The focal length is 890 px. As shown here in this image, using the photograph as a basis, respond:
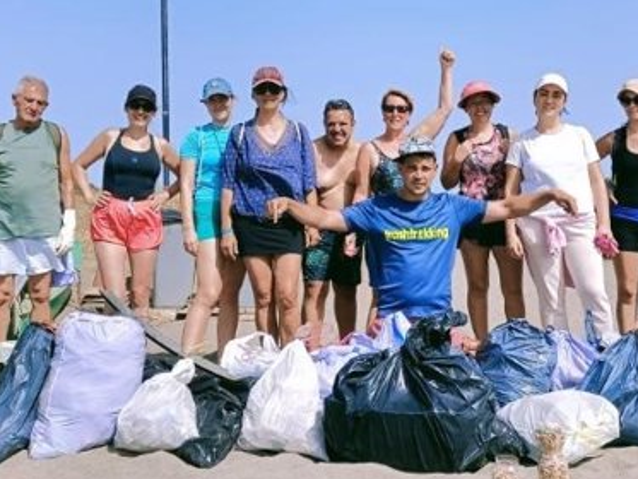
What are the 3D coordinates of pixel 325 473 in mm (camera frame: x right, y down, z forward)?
(31, 989, 3866)

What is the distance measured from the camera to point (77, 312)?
456cm

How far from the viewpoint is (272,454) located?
13.7 ft

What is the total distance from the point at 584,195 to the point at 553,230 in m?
0.28

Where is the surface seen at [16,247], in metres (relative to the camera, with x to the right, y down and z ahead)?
(-1.84, 0.04, 5.47)

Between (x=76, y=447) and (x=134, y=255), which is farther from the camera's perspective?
(x=134, y=255)

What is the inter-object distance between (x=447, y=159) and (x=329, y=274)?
102 cm

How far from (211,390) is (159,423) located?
1.37 feet

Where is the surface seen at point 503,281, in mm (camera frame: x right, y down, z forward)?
(1146, 257, 5497)

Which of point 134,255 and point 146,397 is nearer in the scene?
point 146,397

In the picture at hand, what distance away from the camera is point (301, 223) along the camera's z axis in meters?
4.88

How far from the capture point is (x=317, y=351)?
14.9ft

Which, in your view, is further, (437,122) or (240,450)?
(437,122)

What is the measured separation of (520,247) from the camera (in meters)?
5.10

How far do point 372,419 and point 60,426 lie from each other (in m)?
1.48

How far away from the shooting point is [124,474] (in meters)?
3.98

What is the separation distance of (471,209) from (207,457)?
182 cm

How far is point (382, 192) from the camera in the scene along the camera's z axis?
5.11m

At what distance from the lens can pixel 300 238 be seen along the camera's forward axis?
5.03 meters

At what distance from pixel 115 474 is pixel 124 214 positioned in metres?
2.08

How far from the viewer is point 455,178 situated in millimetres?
5490
